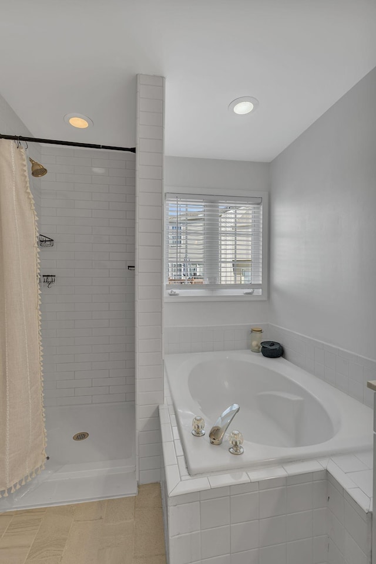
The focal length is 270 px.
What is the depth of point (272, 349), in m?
2.398
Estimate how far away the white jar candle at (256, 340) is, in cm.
257.4
